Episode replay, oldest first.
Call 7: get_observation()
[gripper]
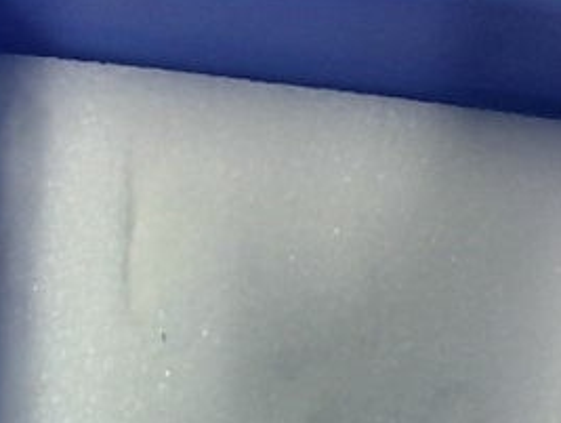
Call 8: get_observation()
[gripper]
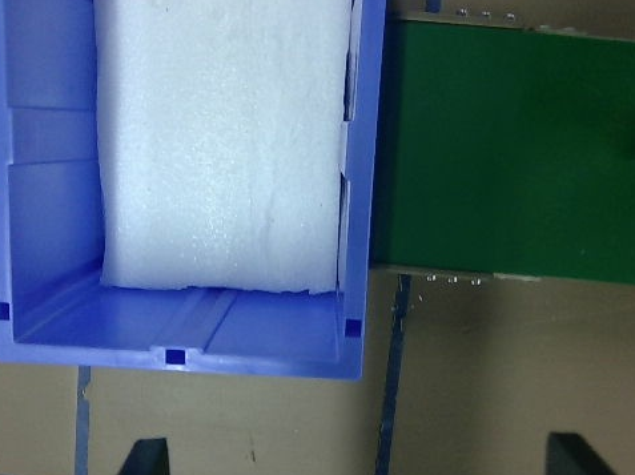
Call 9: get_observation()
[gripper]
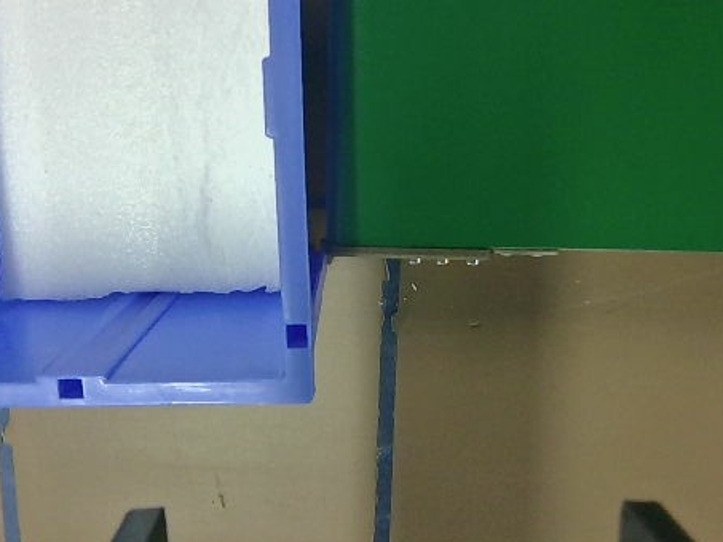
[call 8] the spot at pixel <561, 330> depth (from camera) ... 0.473 meters
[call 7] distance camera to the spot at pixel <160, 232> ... 0.253 meters
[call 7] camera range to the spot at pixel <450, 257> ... 0.254 meters
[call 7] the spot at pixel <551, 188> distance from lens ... 0.255 meters
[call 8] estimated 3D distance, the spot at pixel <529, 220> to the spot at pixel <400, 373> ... 0.164 meters
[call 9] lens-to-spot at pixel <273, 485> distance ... 0.470 meters
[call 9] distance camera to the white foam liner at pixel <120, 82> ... 0.377 meters
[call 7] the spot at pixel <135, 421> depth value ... 0.254 meters
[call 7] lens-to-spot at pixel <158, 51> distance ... 0.248 meters
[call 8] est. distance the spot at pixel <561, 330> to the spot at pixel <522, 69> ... 0.208 meters
